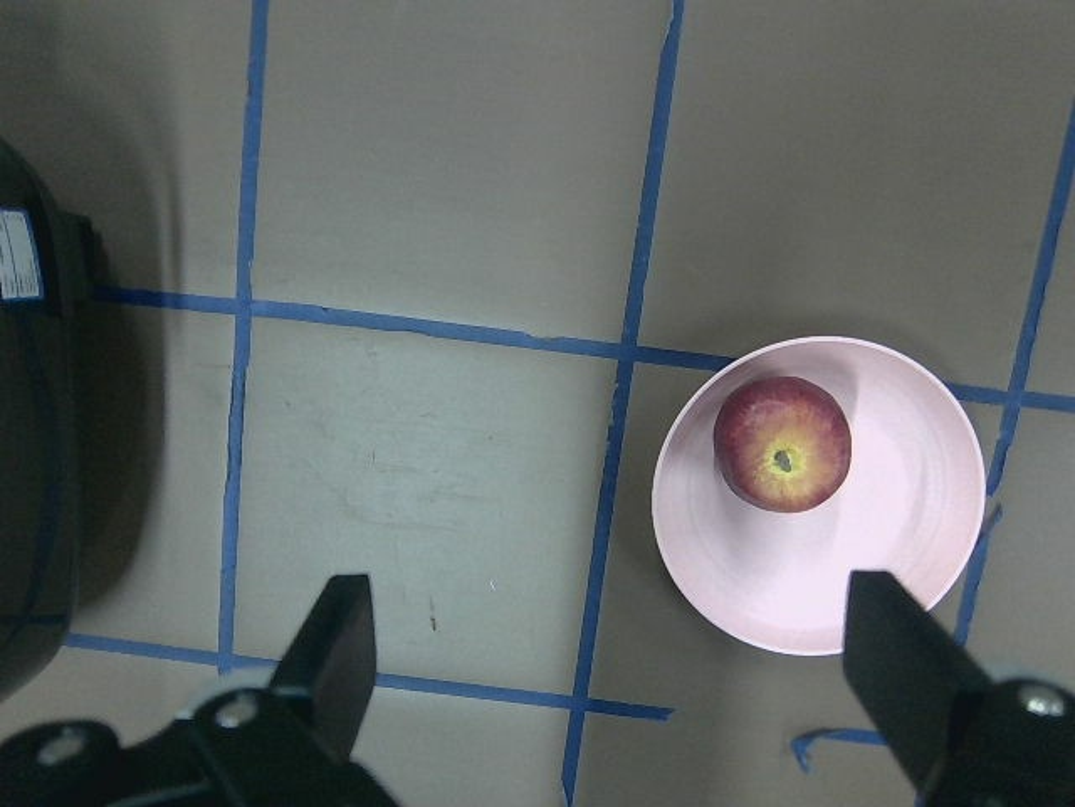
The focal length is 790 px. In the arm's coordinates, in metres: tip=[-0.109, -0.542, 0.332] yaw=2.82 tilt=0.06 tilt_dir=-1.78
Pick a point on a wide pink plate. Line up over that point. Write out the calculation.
Wide pink plate: at (763, 575)
Going straight down, the gripper lands at: (586, 385)
Gap right in the picture ≈ 0.111 m
Gap up in the picture ≈ -0.124 m
Picture right, in the arm's axes = (cos(yaw), sin(yaw)) = (cos(2.82), sin(2.82)) = (-0.949, 0.316)
Picture up, in the arm's axes = (-sin(yaw), cos(yaw)) = (-0.316, -0.949)
Move = gap right · picture right + gap up · picture up = 0.111 · (-0.949, 0.316) + (-0.124) · (-0.316, -0.949) = (-0.066, 0.153) m
New position = tip + move = (-0.109, -0.542) + (-0.066, 0.153) = (-0.175, -0.389) m
Distance to move = √((-0.066)² + 0.153²) = 0.167 m
Lined up before the move (within 0.02 m)? 0.167 ≥ 0.02, so no
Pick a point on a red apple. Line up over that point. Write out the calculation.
Red apple: at (781, 436)
Going straight down, the gripper lands at: (586, 385)
Gap right in the picture ≈ 0.103 m
Gap up in the picture ≈ -0.021 m
Picture right, in the arm's axes = (cos(yaw), sin(yaw)) = (cos(2.82), sin(2.82)) = (-0.949, 0.316)
Picture up, in the arm's axes = (-sin(yaw), cos(yaw)) = (-0.316, -0.949)
Move = gap right · picture right + gap up · picture up = 0.103 · (-0.949, 0.316) + (-0.021) · (-0.316, -0.949) = (-0.091, 0.052) m
New position = tip + move = (-0.109, -0.542) + (-0.091, 0.052) = (-0.200, -0.490) m
Distance to move = √((-0.091)² + 0.052²) = 0.105 m
Lined up before the move (within 0.02 m)? 0.105 ≥ 0.02, so no
